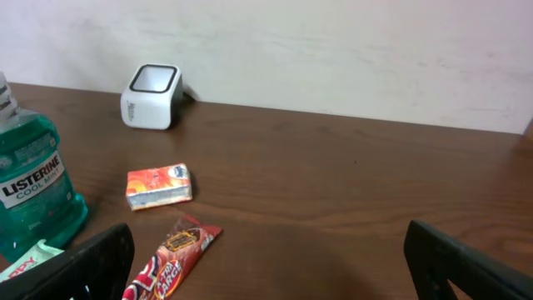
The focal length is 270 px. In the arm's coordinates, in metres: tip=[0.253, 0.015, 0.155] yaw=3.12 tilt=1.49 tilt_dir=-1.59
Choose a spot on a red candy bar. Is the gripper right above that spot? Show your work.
Red candy bar: pixel (170, 255)
Where the gripper would land: below the image
Offset right in the image ≈ -0.079 m
Offset up in the image ≈ 0.099 m
Image right, in the arm's axes = (cos(yaw), sin(yaw)) = (cos(3.12), sin(3.12)) = (-1.000, 0.022)
Image up, in the arm's axes = (-sin(yaw), cos(yaw)) = (-0.022, -1.000)
Move = offset right * image right + offset up * image up = -0.079 * (-1.000, 0.022) + 0.099 * (-0.022, -1.000) = (0.077, -0.101) m
Goal = tip + move = (0.253, 0.015) + (0.077, -0.101) = (0.330, -0.086) m
Length of the move = sqrt(0.077^2 + (-0.101)^2) = 0.127 m
Lined up (within 0.02 m)? 0.127 >= 0.02, so no
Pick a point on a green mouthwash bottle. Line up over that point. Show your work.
Green mouthwash bottle: pixel (34, 191)
Where the gripper would land: below the image
Offset right in the image ≈ -0.194 m
Offset up in the image ≈ 0.115 m
Image right, in the arm's axes = (cos(yaw), sin(yaw)) = (cos(3.12), sin(3.12)) = (-1.000, 0.022)
Image up, in the arm's axes = (-sin(yaw), cos(yaw)) = (-0.022, -1.000)
Move = offset right * image right + offset up * image up = -0.194 * (-1.000, 0.022) + 0.115 * (-0.022, -1.000) = (0.191, -0.119) m
Goal = tip + move = (0.253, 0.015) + (0.191, -0.119) = (0.444, -0.104) m
Length of the move = sqrt(0.191^2 + (-0.119)^2) = 0.225 m
Lined up already (within 0.02 m)? 0.225 >= 0.02, so no
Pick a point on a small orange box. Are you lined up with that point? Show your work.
Small orange box: pixel (158, 186)
Where the gripper would land: below the image
Offset right in the image ≈ -0.119 m
Offset up in the image ≈ 0.189 m
Image right, in the arm's axes = (cos(yaw), sin(yaw)) = (cos(3.12), sin(3.12)) = (-1.000, 0.022)
Image up, in the arm's axes = (-sin(yaw), cos(yaw)) = (-0.022, -1.000)
Move = offset right * image right + offset up * image up = -0.119 * (-1.000, 0.022) + 0.189 * (-0.022, -1.000) = (0.115, -0.192) m
Goal = tip + move = (0.253, 0.015) + (0.115, -0.192) = (0.368, -0.177) m
Length of the move = sqrt(0.115^2 + (-0.192)^2) = 0.224 m
Lined up (within 0.02 m)? 0.224 >= 0.02, so no
